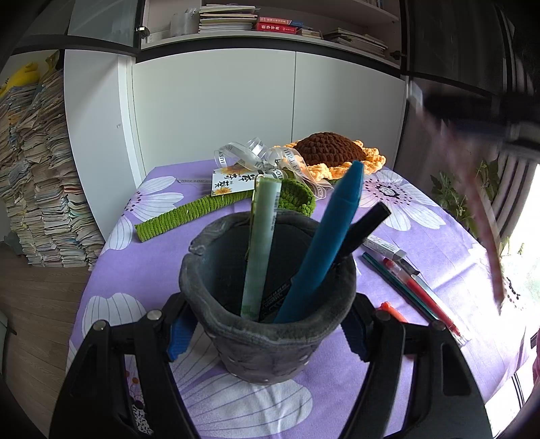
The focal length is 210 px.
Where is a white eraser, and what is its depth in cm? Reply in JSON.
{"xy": [385, 246], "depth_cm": 20.5}
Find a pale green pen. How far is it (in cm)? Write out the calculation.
Location: (262, 246)
Endpoints: (248, 246), (270, 250)
Size in pixels = sqrt((270 - 248)**2 + (250 - 246)**2) = 22 px
Real size ~ 1.0 cm
Distance = focal length * real size / size in pixels = 210 * 1.0 / 22 = 9.5 cm
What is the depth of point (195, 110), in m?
0.54
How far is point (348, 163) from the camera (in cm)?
28.6
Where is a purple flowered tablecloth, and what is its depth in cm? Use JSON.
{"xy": [142, 266], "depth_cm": 19.1}
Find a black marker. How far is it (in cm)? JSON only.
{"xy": [366, 226], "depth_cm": 7.0}
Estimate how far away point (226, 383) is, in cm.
11.0
